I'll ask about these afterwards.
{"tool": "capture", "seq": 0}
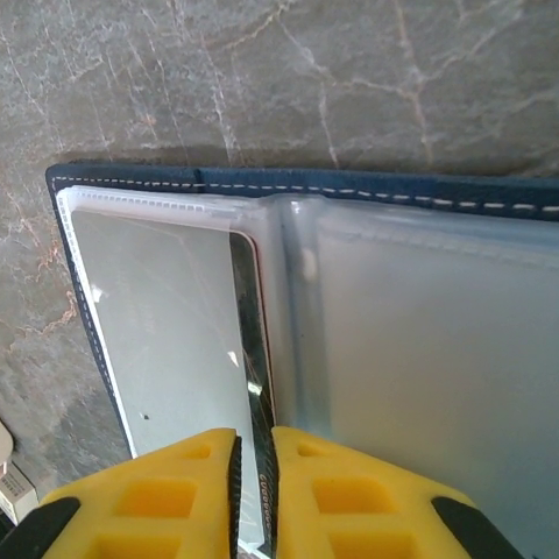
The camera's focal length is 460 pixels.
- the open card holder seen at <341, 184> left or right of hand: right
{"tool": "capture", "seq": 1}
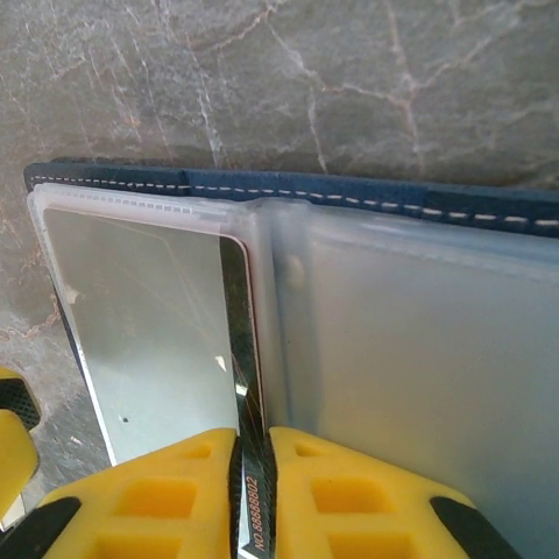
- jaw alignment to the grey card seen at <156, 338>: left 0.021m, then up 0.017m
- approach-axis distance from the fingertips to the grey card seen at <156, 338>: 0.014m
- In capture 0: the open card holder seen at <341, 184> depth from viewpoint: 0.068m
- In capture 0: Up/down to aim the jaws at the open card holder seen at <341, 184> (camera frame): up
